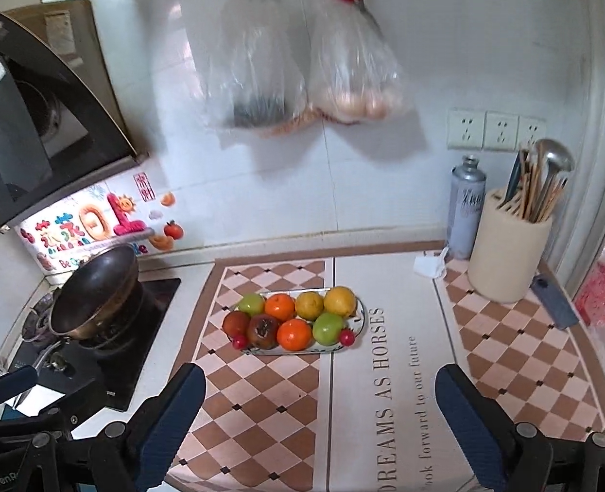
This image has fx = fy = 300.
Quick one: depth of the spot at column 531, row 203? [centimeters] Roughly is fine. 43 centimeters
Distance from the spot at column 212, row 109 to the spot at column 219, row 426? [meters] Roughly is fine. 0.53 meters
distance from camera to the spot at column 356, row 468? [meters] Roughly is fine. 0.34 meters
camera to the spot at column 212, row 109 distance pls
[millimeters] 446 millimeters
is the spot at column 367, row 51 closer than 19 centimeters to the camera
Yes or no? no
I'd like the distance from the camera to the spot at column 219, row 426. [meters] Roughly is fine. 0.43 meters
